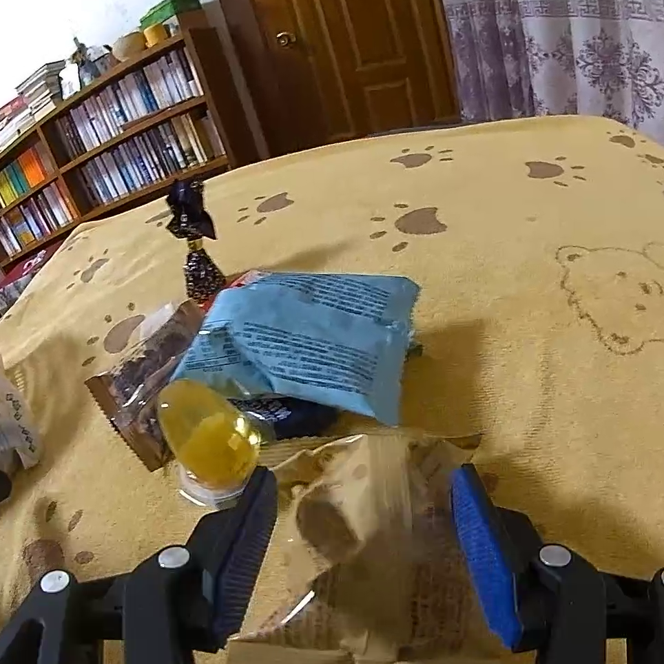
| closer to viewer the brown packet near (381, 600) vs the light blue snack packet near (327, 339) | The brown packet |
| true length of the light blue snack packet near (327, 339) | 0.085m |
